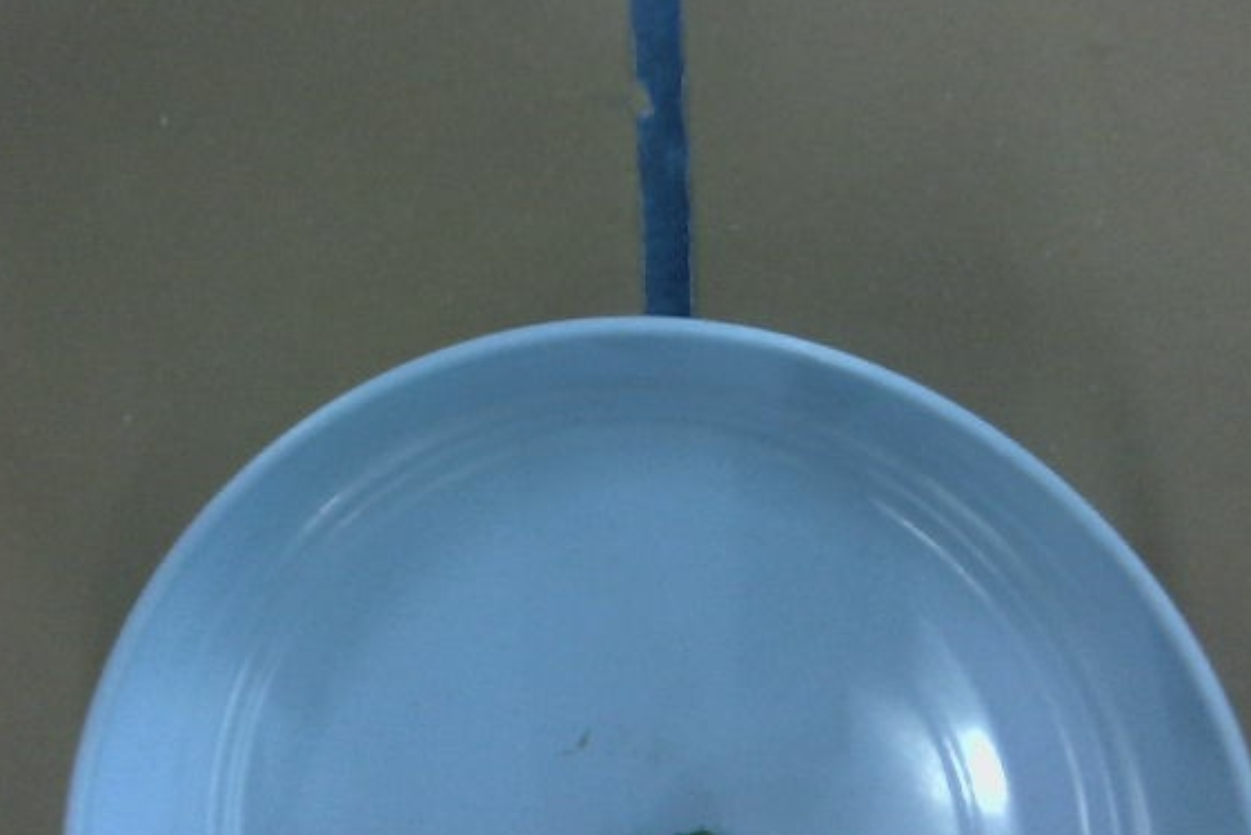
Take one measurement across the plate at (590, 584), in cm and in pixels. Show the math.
Real span ≈ 16.8 cm
Opposite edges: (141, 601), (1167, 601)
Span in pixels = 1167 - 141 = 1026 px
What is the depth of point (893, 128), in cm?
18.7
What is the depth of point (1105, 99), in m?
0.183
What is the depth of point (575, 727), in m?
0.190
